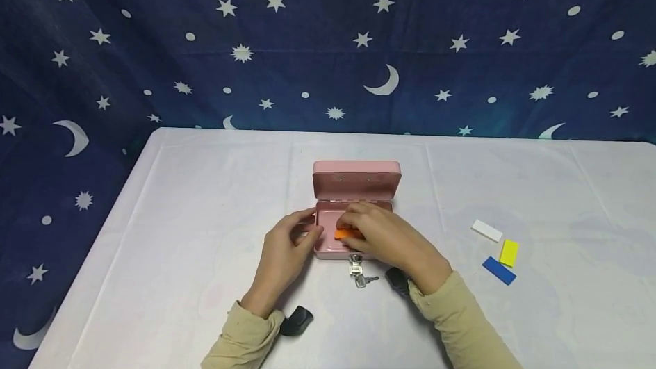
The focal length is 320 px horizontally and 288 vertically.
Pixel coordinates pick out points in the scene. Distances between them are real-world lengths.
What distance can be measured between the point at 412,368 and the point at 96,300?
0.461 metres

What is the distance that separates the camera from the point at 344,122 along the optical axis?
638mm

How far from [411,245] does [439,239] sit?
5.59 inches

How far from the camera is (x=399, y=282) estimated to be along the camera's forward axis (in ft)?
1.470

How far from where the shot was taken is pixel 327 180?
1.740ft

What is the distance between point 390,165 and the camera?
45.5cm

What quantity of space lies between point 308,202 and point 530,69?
439mm

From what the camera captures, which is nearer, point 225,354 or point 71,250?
point 225,354

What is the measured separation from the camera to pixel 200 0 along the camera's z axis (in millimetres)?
435

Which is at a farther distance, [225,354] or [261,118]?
[261,118]

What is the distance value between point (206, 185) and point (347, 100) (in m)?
0.311

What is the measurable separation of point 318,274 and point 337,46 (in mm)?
393

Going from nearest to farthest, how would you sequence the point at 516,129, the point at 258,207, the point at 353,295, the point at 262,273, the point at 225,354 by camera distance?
the point at 225,354
the point at 262,273
the point at 353,295
the point at 258,207
the point at 516,129

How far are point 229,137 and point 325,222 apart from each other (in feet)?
0.944

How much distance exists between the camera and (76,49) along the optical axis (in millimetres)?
481

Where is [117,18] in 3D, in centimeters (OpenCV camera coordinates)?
(-30.7, -26.9, 45.3)

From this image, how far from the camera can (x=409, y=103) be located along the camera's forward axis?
0.600m

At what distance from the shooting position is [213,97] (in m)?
0.590

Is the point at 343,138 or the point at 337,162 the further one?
the point at 343,138

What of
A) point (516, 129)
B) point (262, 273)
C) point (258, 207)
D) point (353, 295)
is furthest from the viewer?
point (516, 129)

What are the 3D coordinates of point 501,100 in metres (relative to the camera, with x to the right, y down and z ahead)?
(0.311, -0.168, 0.582)

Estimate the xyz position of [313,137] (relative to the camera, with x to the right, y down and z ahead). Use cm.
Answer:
(-2.9, -10.7, 65.5)

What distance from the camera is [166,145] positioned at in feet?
2.103
